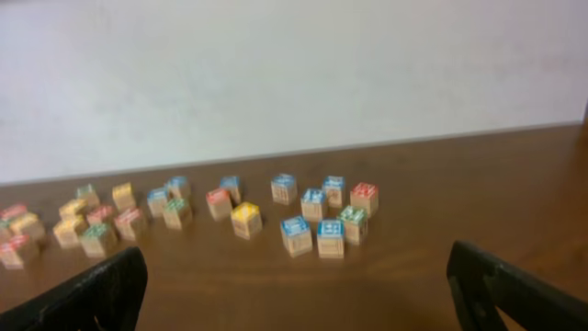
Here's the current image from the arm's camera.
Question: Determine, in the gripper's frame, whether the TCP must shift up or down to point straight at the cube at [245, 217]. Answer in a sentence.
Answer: In the end effector's frame, pointing straight at the cube at [245, 217] requires the gripper to move down.

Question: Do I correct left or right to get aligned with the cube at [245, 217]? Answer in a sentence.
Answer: The cube at [245, 217] lies to the gripper's left.

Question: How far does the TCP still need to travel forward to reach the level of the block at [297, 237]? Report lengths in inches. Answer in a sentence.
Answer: To be level with the block at [297, 237], the gripper must still advance 8.5 in.

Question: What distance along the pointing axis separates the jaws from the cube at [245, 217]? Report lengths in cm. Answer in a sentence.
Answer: In the gripper's forward direction, the gap from the tips to the cube at [245, 217] measures 26.0 cm.

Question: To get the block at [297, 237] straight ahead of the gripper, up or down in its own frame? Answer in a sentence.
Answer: For pointing at the block at [297, 237], the required vertical shift in the gripper frame is down.

